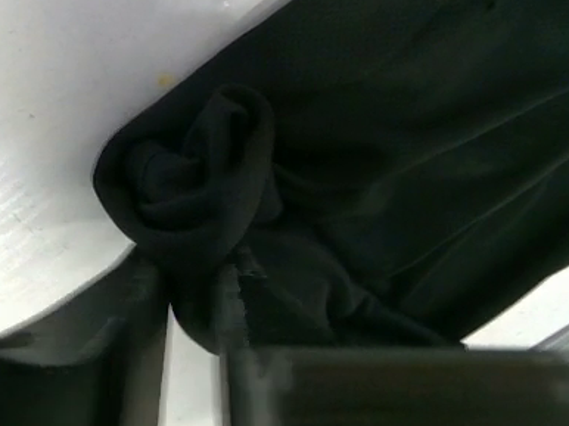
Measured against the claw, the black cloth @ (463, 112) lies right.
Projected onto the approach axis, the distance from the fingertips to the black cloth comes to 3.4 centimetres.
